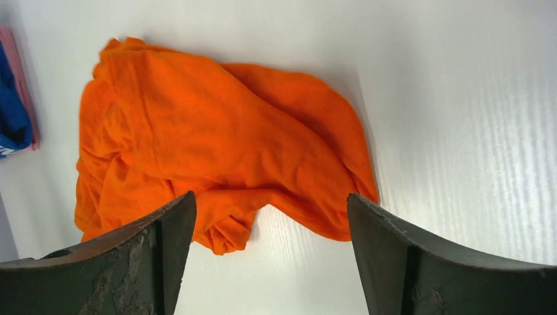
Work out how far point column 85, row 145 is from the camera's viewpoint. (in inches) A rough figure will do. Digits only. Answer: 14
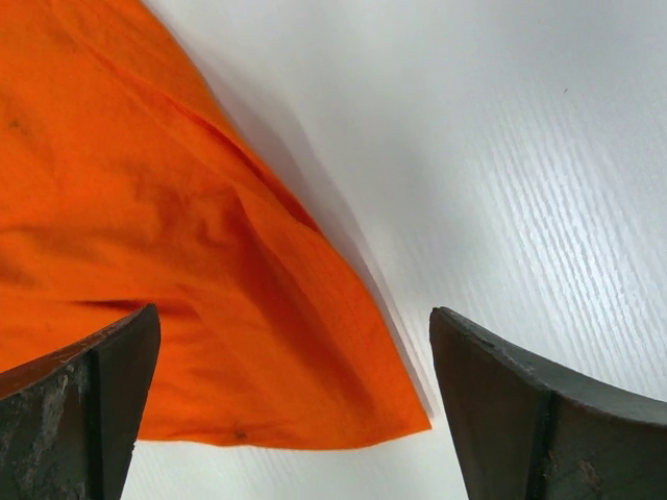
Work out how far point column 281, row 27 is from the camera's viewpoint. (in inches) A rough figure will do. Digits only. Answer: 8
